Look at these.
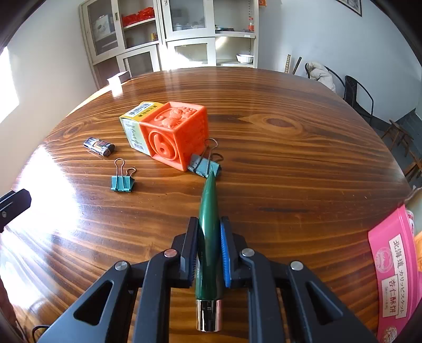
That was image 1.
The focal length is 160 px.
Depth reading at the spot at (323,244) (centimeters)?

Approx. 11.1 centimetres

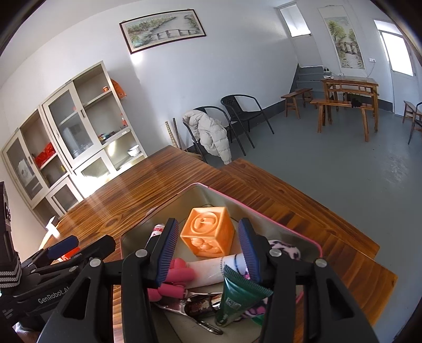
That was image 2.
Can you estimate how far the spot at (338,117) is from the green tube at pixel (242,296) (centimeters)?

Approx. 325.4 centimetres

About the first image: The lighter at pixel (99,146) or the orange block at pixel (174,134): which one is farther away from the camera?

The lighter

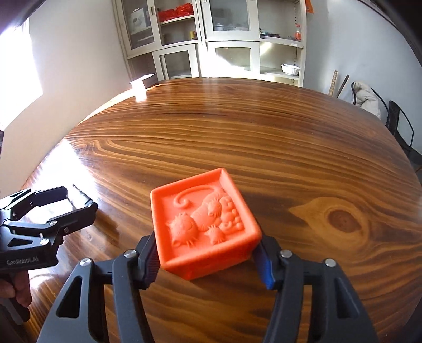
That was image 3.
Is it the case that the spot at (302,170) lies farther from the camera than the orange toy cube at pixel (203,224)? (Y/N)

Y

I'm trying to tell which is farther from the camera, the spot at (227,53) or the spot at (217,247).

The spot at (227,53)

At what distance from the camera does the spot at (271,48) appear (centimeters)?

Approx. 105.2 centimetres

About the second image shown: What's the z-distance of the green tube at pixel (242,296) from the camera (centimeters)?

Approx. 6.5 centimetres

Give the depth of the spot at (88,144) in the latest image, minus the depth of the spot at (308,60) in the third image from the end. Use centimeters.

-97.3 centimetres

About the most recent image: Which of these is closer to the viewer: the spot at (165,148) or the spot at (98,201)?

The spot at (98,201)

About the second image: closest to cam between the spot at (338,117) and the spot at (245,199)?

The spot at (245,199)

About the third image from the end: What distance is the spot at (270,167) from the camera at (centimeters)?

Approx. 17.1 centimetres

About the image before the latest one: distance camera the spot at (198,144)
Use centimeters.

Approx. 203.4 centimetres

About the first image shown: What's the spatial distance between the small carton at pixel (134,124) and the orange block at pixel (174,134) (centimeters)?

Approx. 6.1 centimetres

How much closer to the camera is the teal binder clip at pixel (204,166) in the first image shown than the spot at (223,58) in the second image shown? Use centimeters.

191.2 centimetres

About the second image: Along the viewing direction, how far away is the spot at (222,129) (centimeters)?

Approx. 184.7 centimetres

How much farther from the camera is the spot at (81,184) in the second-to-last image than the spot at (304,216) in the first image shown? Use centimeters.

123.6 centimetres

